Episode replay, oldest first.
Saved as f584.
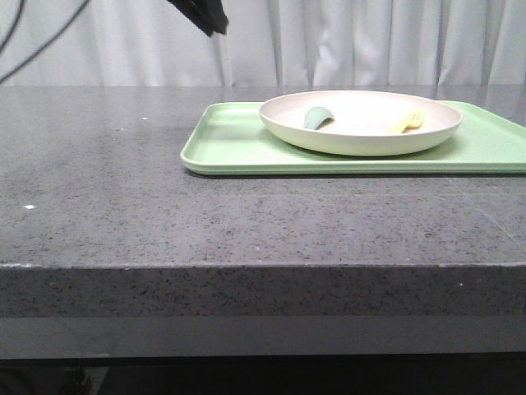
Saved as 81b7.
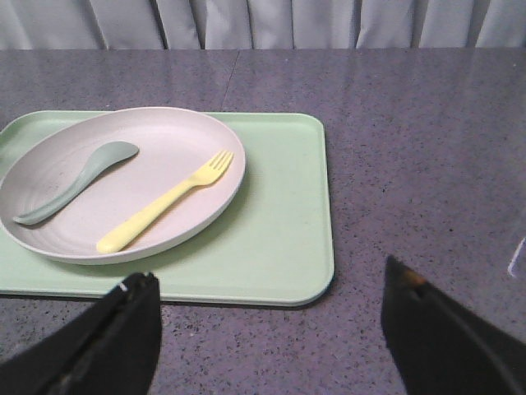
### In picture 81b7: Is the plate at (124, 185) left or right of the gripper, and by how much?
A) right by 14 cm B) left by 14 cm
B)

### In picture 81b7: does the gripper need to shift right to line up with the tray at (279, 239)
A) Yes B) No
A)

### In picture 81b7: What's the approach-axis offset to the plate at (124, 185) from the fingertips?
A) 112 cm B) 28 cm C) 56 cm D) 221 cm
B)

